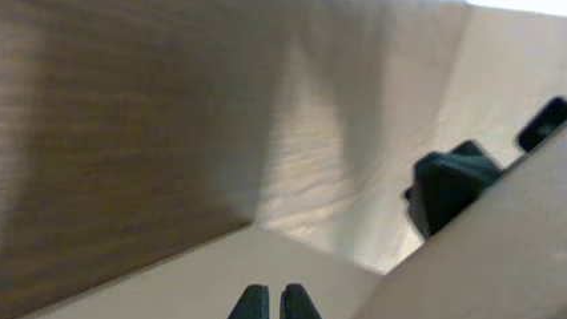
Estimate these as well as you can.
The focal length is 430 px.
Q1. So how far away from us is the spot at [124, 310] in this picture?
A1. 18.0 centimeters

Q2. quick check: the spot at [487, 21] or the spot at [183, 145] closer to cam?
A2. The spot at [183, 145]

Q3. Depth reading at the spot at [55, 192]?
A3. 15.9 centimeters

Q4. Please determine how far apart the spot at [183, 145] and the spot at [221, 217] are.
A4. 7.1 centimeters

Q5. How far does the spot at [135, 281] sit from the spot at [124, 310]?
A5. 2.7 centimeters

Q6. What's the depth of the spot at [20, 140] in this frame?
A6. 14.1 centimeters

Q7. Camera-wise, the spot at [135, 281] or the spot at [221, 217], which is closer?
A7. The spot at [135, 281]

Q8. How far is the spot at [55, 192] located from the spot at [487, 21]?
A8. 86.6 centimeters

